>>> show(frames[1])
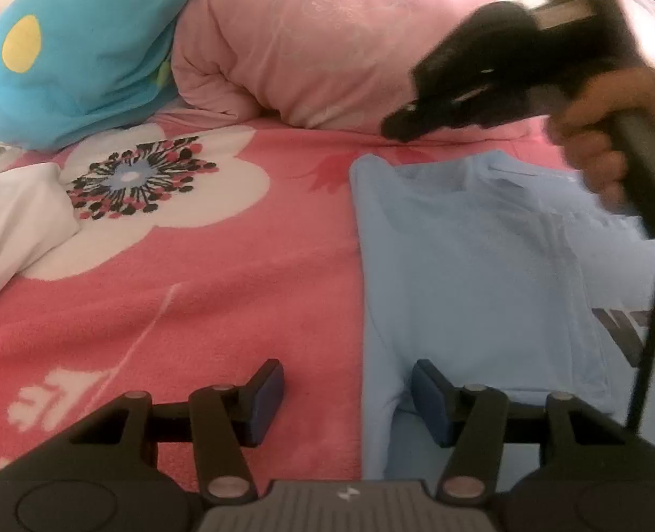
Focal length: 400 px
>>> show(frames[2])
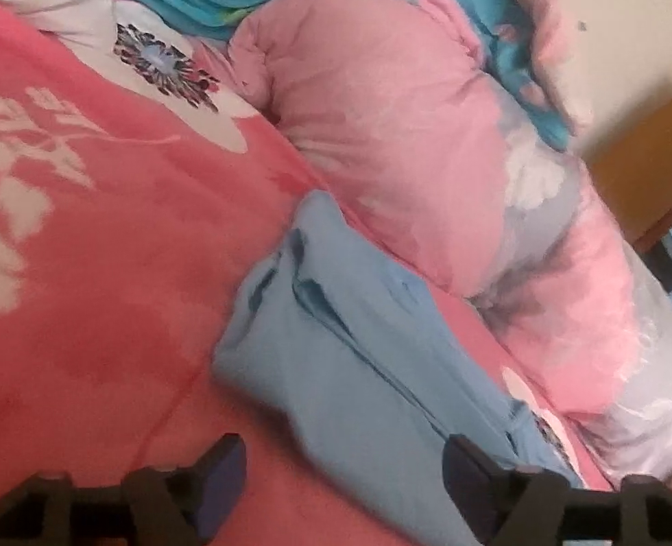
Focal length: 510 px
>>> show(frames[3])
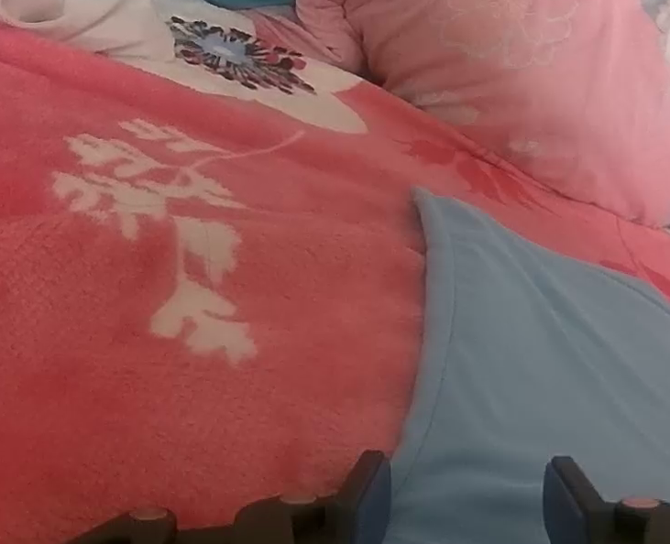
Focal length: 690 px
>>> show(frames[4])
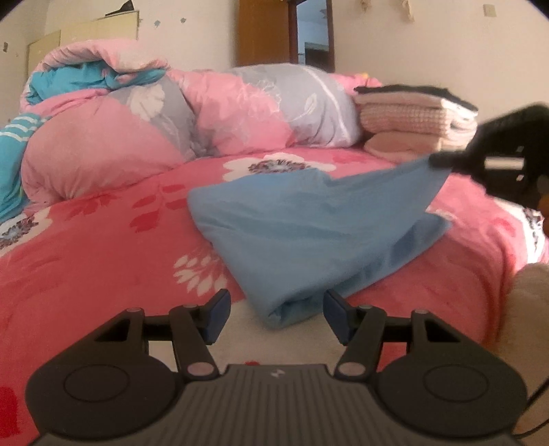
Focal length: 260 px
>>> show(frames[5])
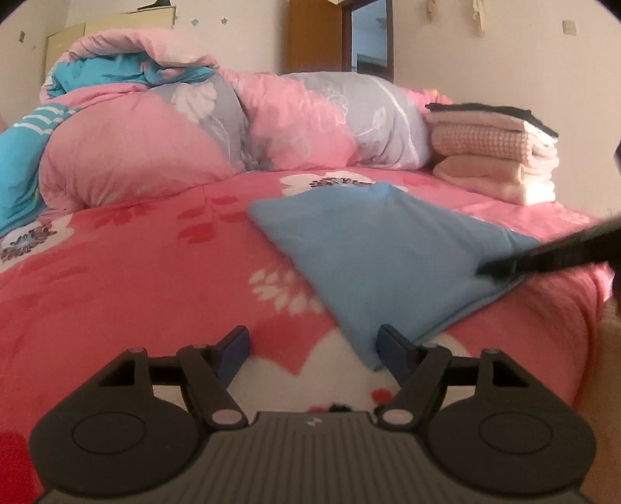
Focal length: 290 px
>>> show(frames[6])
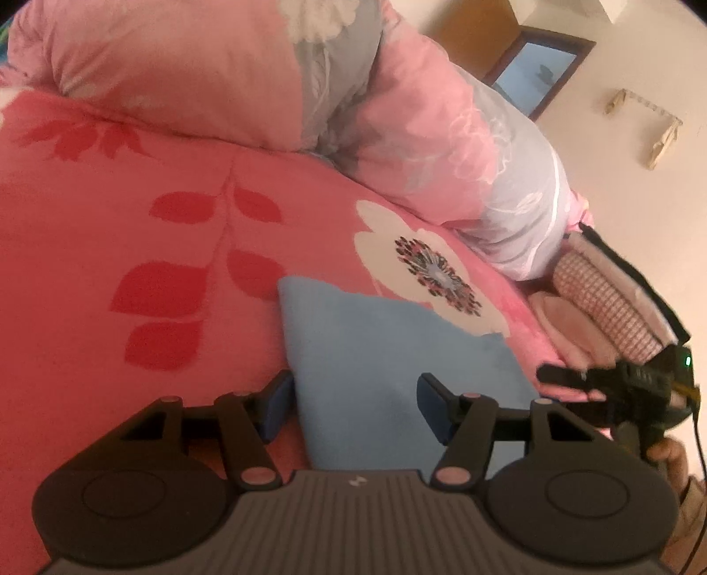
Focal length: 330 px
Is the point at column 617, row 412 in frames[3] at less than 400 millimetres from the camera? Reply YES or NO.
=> YES
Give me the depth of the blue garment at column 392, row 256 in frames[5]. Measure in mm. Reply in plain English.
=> It's about 229 millimetres away.
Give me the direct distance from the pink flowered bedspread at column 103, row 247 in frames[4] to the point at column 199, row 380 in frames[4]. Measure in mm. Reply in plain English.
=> roughly 286 millimetres
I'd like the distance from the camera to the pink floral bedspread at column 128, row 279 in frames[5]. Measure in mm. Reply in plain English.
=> About 217 millimetres.
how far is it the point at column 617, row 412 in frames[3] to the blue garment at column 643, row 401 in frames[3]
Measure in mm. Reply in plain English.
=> roughly 29 millimetres
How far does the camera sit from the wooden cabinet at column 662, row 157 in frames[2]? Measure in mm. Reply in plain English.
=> 2273 millimetres or so.
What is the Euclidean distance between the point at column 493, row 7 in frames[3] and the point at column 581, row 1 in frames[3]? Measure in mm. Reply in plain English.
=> Best guess: 91 millimetres.
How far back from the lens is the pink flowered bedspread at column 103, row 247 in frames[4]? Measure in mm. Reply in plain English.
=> Somewhere near 266 millimetres.
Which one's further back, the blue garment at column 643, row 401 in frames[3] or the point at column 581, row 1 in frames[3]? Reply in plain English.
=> It would be the point at column 581, row 1 in frames[3].
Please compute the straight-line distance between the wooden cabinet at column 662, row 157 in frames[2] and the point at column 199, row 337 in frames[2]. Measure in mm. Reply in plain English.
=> It comes to 2822 millimetres.
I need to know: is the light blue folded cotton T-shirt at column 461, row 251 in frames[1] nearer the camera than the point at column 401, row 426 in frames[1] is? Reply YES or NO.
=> NO
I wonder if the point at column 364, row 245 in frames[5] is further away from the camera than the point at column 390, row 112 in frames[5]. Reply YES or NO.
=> NO
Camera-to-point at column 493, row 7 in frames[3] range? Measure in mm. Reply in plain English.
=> That's 501 millimetres.
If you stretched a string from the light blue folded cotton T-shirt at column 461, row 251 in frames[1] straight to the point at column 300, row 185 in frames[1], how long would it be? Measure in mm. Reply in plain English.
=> The distance is about 133 millimetres.
